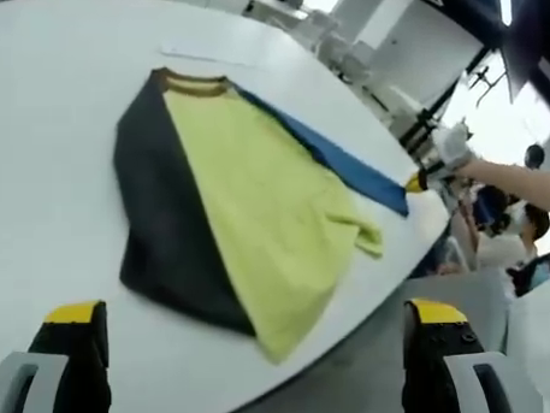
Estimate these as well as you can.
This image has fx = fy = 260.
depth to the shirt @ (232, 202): 27 cm
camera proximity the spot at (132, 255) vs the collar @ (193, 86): the spot at (132, 255)
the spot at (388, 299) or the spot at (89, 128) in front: the spot at (89, 128)
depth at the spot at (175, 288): 18 cm
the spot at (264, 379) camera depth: 19 cm
